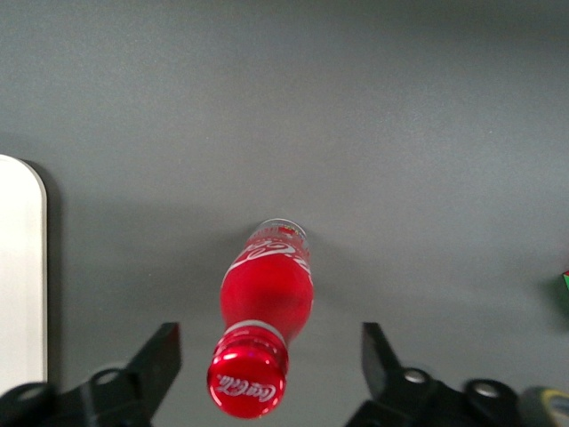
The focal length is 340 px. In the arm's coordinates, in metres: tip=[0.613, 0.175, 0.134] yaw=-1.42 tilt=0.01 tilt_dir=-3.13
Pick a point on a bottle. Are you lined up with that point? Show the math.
Bottle: at (265, 330)
Spot straight below the gripper: (267, 331)
Gap right in the image ≈ 0.002 m
Gap up in the image ≈ 0.012 m
Image right, in the arm's axes = (cos(yaw), sin(yaw)) = (cos(-1.42), sin(-1.42)) = (0.150, -0.989)
Image up, in the arm's axes = (-sin(yaw), cos(yaw)) = (0.989, 0.150)
Move = gap right * image right + gap up * image up = 0.002 * (0.150, -0.989) + 0.012 * (0.989, 0.150) = (0.012, 0.000) m
Goal = tip + move = (0.613, 0.175) + (0.012, 0.000) = (0.625, 0.175) m
Distance to move = sqrt(0.012^2 + 0.000^2) = 0.012 m
Lined up (within 0.02 m)? 0.012 < 0.02, so yes
